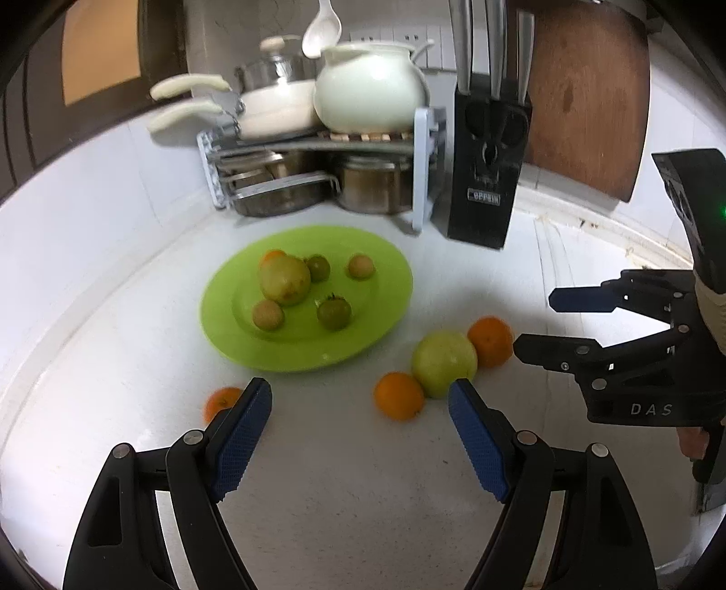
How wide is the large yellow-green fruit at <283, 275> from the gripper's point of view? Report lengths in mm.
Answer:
48 millimeters
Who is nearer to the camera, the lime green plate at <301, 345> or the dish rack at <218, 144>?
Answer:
the lime green plate
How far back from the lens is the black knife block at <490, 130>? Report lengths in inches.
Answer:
9.2 inches
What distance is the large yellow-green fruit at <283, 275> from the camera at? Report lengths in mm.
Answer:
244 millimeters
